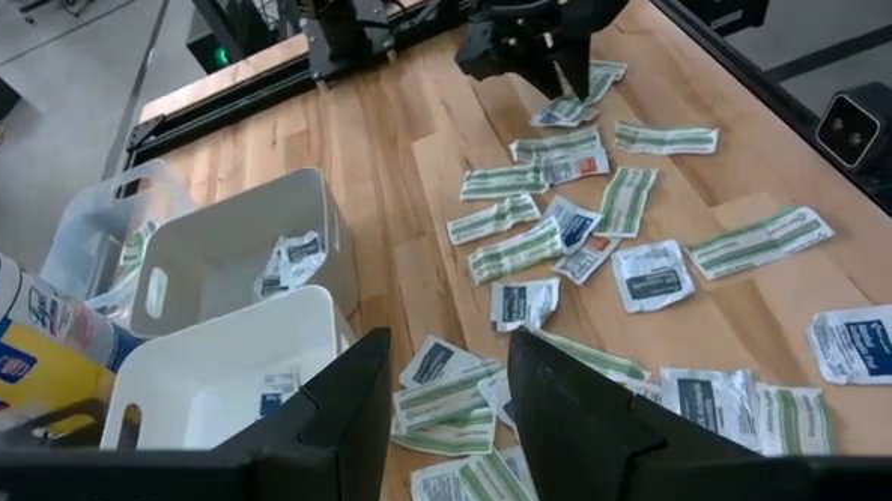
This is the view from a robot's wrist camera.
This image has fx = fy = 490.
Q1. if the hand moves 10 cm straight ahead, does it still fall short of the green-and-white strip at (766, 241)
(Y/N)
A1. Y

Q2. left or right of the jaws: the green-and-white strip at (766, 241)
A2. The answer is right.

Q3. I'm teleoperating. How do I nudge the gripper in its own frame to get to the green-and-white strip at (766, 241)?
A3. You'd move 25.1 cm to the right, 4.3 cm down and 25.0 cm forward.

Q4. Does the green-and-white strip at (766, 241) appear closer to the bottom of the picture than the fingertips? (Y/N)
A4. N.

